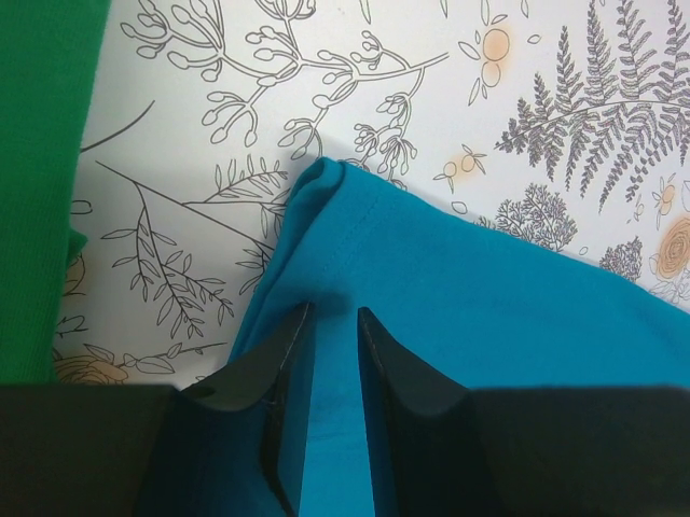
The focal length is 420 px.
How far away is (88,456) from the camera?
29 millimetres

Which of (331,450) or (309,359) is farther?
(331,450)

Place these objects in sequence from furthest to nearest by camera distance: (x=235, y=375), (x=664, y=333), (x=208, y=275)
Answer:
(x=664, y=333)
(x=208, y=275)
(x=235, y=375)

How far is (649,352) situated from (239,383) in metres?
0.294

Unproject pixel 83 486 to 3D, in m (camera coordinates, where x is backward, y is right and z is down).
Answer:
(-0.028, -0.017, 0.015)

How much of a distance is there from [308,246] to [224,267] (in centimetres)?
2.8

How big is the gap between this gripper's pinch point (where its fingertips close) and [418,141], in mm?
69

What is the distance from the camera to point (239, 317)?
144 millimetres

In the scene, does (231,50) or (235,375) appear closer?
(235,375)

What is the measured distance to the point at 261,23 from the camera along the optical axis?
0.119 metres

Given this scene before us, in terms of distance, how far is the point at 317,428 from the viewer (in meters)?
0.171

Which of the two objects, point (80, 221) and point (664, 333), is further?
point (664, 333)

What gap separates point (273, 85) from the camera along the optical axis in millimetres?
126

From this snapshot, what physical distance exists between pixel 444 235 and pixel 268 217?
6.8 cm

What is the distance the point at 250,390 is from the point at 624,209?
0.228 m

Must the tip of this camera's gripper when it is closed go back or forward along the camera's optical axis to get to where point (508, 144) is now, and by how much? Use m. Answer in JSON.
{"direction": "forward", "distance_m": 0.023}

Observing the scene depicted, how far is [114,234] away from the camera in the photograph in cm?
11.9

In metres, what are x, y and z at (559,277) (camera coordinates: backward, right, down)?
(-0.201, 0.106, 0.007)

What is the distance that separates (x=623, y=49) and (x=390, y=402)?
0.666 feet

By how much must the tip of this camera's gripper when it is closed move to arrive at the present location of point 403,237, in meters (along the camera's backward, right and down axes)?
(-0.005, 0.026, -0.027)

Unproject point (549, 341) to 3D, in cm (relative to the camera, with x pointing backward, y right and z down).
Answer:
(-21.7, 11.0, 4.1)

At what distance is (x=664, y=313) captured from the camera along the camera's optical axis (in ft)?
0.835

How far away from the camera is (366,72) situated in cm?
13.7

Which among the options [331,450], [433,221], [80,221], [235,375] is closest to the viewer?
[235,375]

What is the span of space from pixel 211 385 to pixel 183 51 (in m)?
0.089

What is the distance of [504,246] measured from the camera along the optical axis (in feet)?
0.586

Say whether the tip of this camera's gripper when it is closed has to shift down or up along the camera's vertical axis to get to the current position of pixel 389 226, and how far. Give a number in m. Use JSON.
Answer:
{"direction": "up", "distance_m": 0.031}
